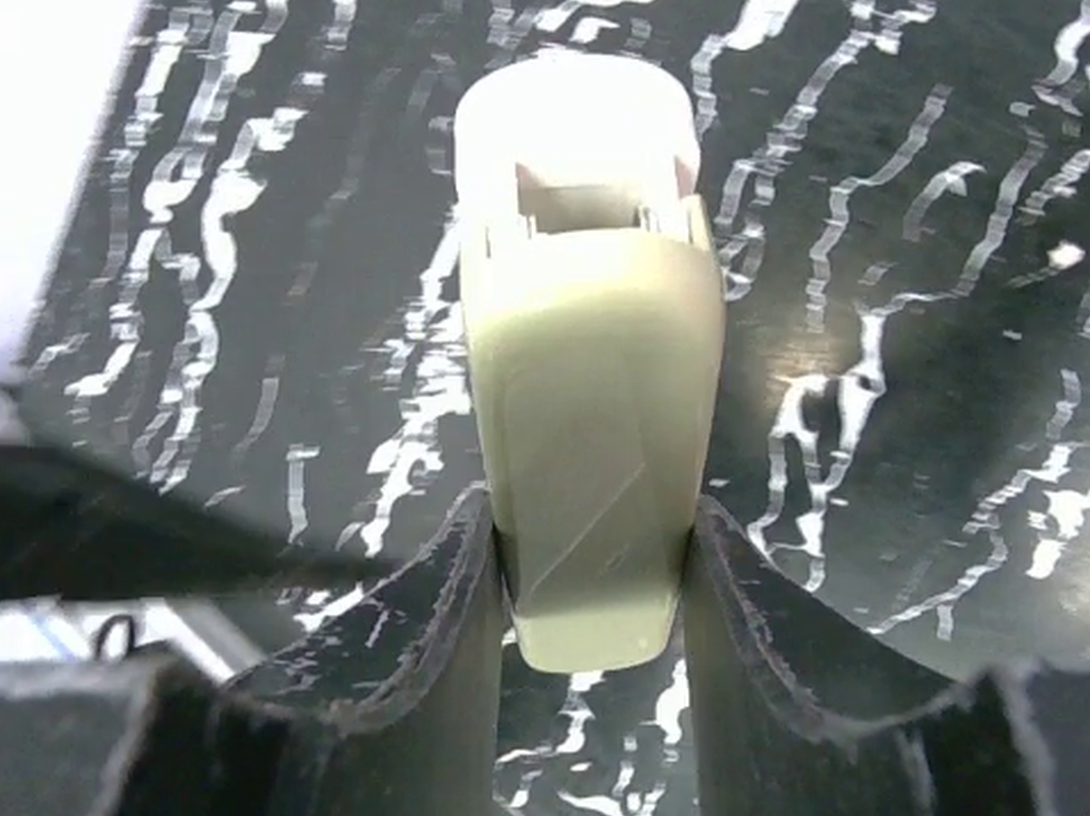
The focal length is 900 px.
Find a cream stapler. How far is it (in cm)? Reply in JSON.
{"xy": [589, 270], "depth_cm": 10.6}
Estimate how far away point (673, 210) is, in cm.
11.1
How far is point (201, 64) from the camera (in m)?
0.399
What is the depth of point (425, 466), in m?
0.345
